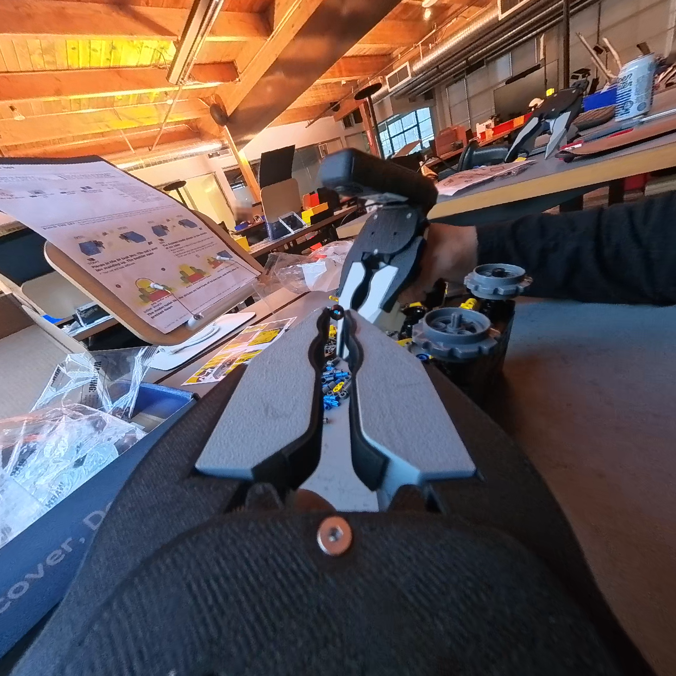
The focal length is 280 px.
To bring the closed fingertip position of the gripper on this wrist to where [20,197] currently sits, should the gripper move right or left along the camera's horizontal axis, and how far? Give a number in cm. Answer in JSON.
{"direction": "left", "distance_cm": 49.9}

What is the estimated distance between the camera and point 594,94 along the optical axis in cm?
167.8

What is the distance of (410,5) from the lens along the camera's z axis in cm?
499.1

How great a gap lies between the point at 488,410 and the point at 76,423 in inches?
15.02

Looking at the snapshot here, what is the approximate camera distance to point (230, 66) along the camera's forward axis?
4.986 m

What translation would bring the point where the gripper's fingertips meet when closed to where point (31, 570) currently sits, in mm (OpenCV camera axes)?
(-185, 156, 19)

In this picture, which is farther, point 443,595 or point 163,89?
point 163,89

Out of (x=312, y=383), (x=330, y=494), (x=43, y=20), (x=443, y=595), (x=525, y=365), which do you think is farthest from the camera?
(x=43, y=20)

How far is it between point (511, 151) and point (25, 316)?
105.8cm

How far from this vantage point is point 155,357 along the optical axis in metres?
0.614

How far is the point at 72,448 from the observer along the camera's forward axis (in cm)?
27.1

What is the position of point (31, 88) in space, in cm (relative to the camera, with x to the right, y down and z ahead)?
(-387.9, -316.2, 359.0)

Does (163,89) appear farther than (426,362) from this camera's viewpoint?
Yes

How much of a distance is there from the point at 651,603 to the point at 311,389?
0.155 meters

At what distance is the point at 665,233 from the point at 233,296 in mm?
567

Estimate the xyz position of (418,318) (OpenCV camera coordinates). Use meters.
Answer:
(0.096, -0.024, 0.339)

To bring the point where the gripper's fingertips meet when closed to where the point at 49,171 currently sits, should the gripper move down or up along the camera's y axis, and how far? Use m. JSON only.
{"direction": "up", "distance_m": 0.295}

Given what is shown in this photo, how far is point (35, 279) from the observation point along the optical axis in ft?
4.100

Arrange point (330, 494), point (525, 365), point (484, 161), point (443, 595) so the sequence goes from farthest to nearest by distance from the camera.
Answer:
1. point (484, 161)
2. point (525, 365)
3. point (330, 494)
4. point (443, 595)

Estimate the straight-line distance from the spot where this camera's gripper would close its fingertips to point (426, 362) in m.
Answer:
0.059

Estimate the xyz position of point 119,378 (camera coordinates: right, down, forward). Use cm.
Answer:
(-25.7, 4.8, 33.4)

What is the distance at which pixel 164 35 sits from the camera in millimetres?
3437

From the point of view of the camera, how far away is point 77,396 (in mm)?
315

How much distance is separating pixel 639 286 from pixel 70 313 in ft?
6.523

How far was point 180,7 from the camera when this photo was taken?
133.99 inches

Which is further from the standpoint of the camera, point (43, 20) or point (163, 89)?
point (163, 89)

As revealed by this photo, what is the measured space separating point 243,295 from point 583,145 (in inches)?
27.23
